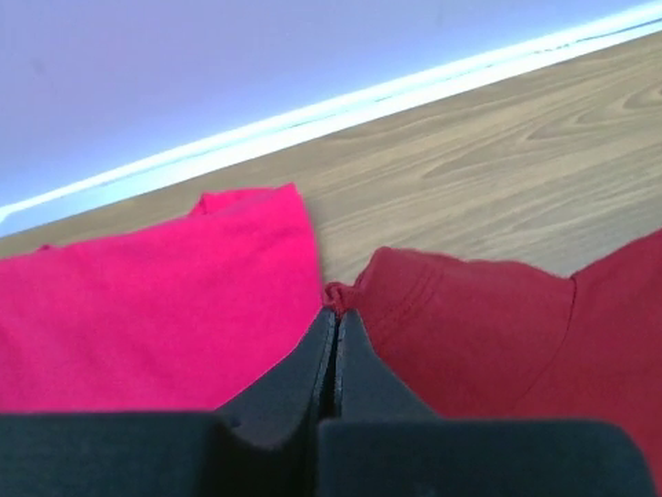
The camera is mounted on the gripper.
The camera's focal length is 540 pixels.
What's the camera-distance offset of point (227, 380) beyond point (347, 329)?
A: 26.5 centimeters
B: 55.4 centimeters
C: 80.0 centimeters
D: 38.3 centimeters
A
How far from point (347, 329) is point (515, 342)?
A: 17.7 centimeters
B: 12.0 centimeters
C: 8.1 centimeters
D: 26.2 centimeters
D
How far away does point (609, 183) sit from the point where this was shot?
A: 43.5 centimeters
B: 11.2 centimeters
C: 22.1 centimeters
A
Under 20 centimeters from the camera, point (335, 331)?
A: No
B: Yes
B
